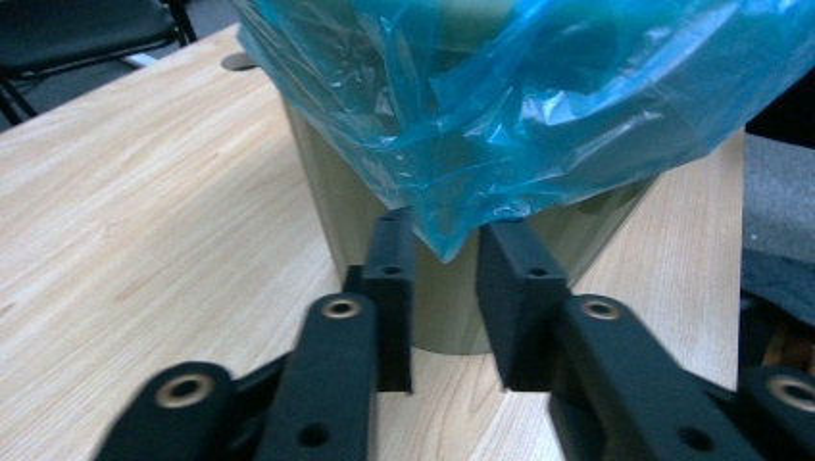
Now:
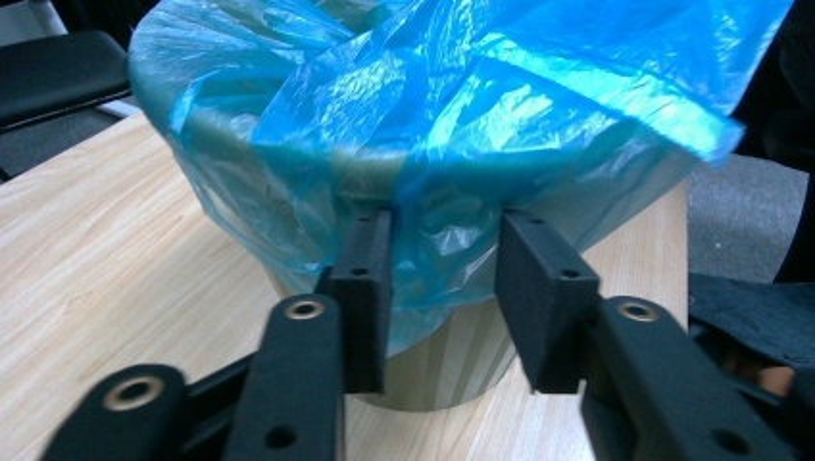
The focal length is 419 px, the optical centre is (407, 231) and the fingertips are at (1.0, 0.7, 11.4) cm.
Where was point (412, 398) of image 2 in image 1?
[450, 337]
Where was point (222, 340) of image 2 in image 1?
[256, 273]
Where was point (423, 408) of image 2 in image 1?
[460, 351]
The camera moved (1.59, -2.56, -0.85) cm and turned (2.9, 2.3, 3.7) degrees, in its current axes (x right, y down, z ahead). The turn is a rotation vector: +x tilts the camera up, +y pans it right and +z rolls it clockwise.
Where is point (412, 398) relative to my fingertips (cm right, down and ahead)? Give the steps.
In image 1: (450, 337)
Lens distortion: small
Without the rotation = (450, 337) rotated by (-2.9, -2.3, -3.7) degrees = (441, 357)
Disparity in y = 357 - 398 = -41 px
Pixels from centre = 357 - 231 = 126 px
Depth = (focal length * move down - pixels from centre * move ahead) / disparity = (419 * (-2.56) - 126 * (-0.85)) / (-41) = (-1072.64 - (-107.1)) / (-41) = -965.54 / (-41) = 23.5 cm
Right of the camera = (x - centre x) * depth / focal length = (412 - 407) * 23.5 / 419 = 0.3 cm
Down from the camera = (y - centre y) * depth / focal length = (398 - 231) * 23.5 / 419 = 9.4 cm
From the fingertips = (right, down, depth) - fingertips = (0.3, 9.4, 23.5) - (1.0, 0.7, 11.4) = (-0.7, 8.7, 12.1) cm
If I closed now, would that point be between the fingertips? no
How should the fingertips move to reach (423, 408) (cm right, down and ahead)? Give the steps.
In image 1: (460, 351)
Lens distortion: small
Without the rotation = (460, 351) rotated by (-2.9, -2.3, -3.7) degrees = (452, 370)
Disparity in y = 370 - 408 = -38 px
Pixels from centre = 370 - 231 = 139 px
Depth = (focal length * move down - pixels from centre * move ahead) / disparity = (419 * (-2.56) - 139 * (-0.85)) / (-38) = (-1072.64 - (-118.15)) / (-38) = -954.49 / (-38) = 25.1 cm
Right of the camera = (x - centre x) * depth / focal length = (423 - 407) * 25.1 / 419 = 1.0 cm
Down from the camera = (y - centre y) * depth / focal length = (408 - 231) * 25.1 / 419 = 10.6 cm
From the fingertips = (right, down, depth) - fingertips = (1.0, 10.6, 25.1) - (1.0, 0.7, 11.4) = (0.0, 9.9, 13.7) cm
If I closed now, would that point be between the fingertips? no
